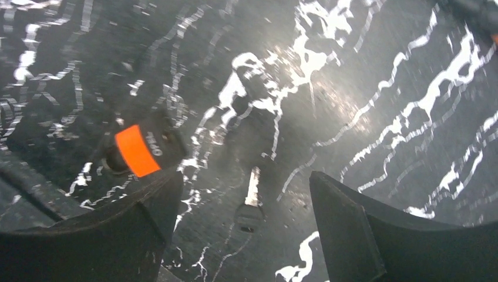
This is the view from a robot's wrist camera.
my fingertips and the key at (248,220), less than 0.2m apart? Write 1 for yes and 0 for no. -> 1
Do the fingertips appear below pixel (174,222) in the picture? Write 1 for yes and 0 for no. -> 0
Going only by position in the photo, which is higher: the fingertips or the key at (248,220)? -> the fingertips
